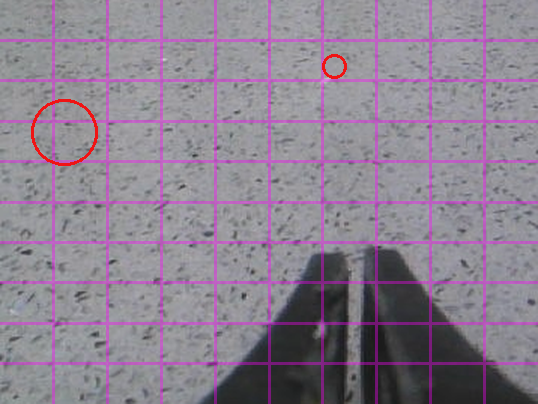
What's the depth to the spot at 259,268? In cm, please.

19.0 centimeters

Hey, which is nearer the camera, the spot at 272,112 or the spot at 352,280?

The spot at 352,280

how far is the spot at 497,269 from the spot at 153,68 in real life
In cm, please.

15.1 centimeters

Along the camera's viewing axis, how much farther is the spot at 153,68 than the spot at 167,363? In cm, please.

10.3 centimeters

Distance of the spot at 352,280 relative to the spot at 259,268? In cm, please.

8.9 centimeters

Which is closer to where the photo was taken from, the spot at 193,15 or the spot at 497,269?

The spot at 497,269

